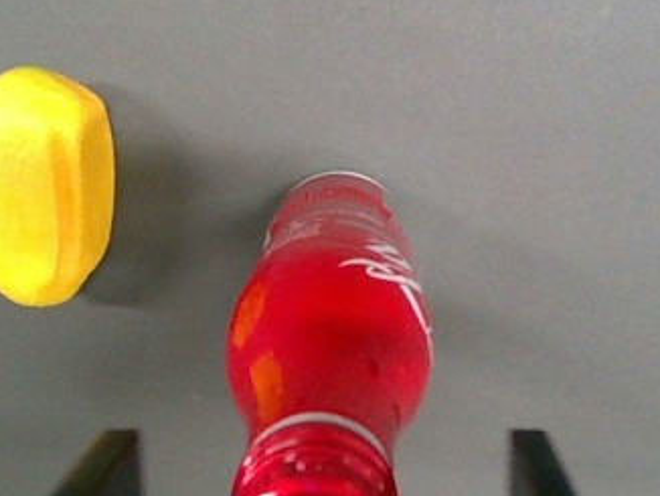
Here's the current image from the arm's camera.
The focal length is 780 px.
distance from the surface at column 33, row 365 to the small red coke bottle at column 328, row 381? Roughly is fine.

~20 centimeters

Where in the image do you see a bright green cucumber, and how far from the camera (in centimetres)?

I can't see the bright green cucumber here.

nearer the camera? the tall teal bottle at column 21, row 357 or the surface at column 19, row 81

I don't see any tall teal bottle in this image.

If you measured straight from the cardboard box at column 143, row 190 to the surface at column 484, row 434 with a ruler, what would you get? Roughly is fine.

I don't see a cardboard box.

